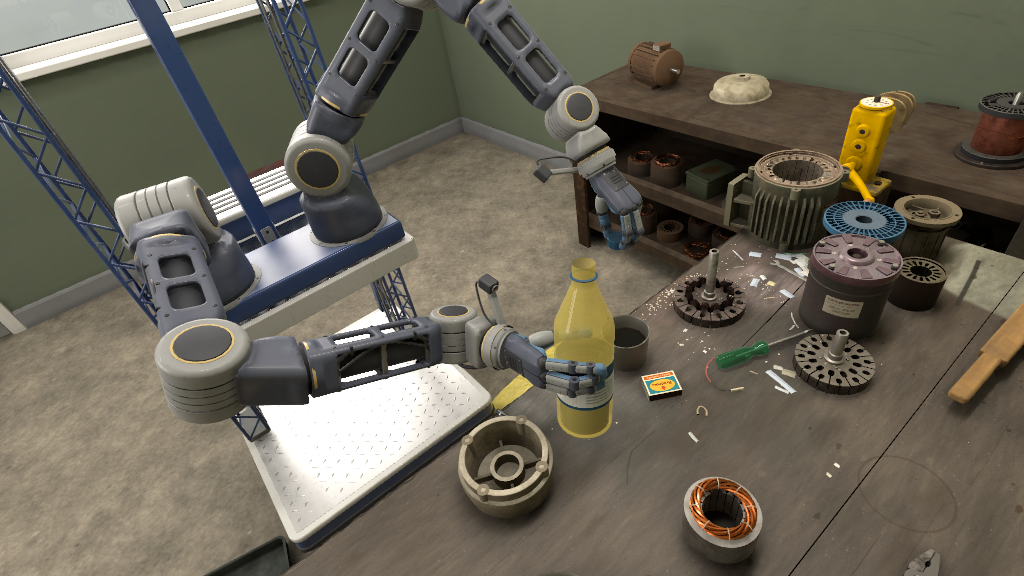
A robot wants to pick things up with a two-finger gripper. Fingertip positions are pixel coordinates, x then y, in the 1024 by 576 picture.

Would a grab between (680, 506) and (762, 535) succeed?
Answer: Yes

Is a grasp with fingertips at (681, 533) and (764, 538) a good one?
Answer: Yes

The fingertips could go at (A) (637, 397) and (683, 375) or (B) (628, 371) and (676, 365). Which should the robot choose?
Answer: A

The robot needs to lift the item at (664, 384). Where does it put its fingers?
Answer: [[637, 390], [683, 381]]

